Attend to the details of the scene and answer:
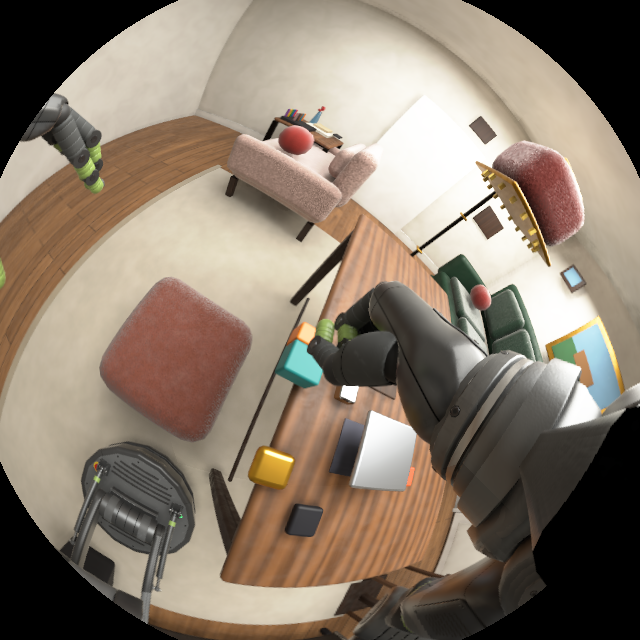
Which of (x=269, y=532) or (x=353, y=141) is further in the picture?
(x=353, y=141)

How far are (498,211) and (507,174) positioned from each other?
188.7cm

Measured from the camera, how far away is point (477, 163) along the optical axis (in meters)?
0.99

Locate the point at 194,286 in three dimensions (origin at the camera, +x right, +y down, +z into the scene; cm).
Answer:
(-73.4, -19.6, 107.3)

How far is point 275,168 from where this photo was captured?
3.708ft

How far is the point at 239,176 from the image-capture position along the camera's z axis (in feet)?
4.19

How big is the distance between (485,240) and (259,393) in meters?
3.54

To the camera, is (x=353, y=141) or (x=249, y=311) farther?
(x=353, y=141)

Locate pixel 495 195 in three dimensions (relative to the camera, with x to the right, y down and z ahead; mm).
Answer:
(1507, -1069, 1134)

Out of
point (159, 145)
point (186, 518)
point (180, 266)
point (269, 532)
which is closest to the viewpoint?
point (269, 532)

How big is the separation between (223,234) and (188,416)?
1.22 meters

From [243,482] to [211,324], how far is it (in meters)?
0.80

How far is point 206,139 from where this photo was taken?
1690mm

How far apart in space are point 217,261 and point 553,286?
13.188ft

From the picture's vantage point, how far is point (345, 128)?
1.89 meters

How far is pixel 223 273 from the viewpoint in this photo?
3.960 feet

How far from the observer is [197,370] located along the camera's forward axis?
67.7 cm

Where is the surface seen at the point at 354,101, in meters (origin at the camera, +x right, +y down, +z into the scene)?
(0.420, -2.661, 1.549)

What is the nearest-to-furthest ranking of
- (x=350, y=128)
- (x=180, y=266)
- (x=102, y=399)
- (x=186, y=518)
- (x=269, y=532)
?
(x=269, y=532), (x=186, y=518), (x=102, y=399), (x=180, y=266), (x=350, y=128)

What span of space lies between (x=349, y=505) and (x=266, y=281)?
1.29 meters

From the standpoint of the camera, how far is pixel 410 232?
2814 millimetres

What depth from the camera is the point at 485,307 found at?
178.8 cm

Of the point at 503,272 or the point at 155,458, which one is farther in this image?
the point at 503,272
